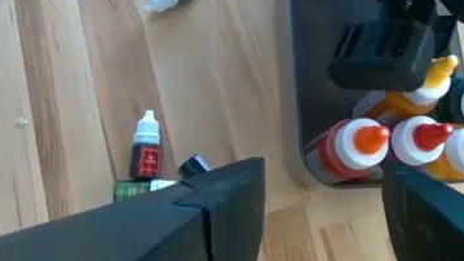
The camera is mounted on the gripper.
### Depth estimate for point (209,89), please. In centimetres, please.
Approximately 32.9 centimetres

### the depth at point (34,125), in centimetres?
Approximately 31.4 centimetres

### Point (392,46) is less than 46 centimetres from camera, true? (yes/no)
Yes

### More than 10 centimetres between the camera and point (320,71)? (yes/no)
Yes

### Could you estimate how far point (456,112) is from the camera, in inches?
Approximately 9.5 inches

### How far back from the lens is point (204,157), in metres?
Approximately 0.316 metres

